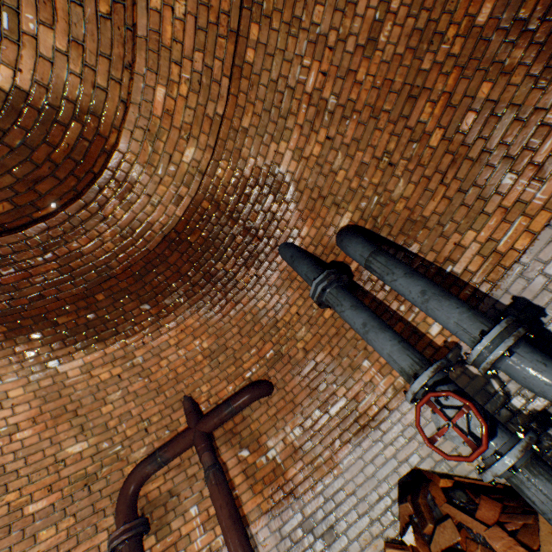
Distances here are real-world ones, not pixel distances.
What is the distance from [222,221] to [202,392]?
7.40ft

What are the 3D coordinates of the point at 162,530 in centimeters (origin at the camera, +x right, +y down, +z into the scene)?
(-121, 272, 295)

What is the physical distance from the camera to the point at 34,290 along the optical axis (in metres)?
2.79

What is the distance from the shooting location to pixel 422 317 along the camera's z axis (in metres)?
2.95

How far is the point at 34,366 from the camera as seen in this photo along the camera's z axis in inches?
123

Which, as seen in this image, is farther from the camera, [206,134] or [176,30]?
[206,134]

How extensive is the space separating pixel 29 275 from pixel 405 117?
404 centimetres

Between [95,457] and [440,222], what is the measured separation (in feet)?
15.2

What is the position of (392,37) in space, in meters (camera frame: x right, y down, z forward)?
(1.09, -2.23, 2.58)

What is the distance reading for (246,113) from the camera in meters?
2.93

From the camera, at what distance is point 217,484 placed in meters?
2.89

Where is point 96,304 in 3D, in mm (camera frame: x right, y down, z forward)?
(-2133, 343, 3273)

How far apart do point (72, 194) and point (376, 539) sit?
433 cm

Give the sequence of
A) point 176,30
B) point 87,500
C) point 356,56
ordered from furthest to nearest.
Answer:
point 87,500 > point 356,56 > point 176,30

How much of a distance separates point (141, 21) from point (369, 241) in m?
2.64

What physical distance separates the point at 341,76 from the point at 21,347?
4.46 metres

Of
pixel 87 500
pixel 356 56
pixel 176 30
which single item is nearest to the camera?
pixel 176 30

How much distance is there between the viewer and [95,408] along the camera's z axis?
3352 mm

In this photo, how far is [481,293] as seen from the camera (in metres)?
2.59

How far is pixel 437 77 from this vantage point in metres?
2.57

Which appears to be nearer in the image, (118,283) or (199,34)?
(199,34)

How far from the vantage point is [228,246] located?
3570 millimetres

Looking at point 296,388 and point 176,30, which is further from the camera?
point 296,388
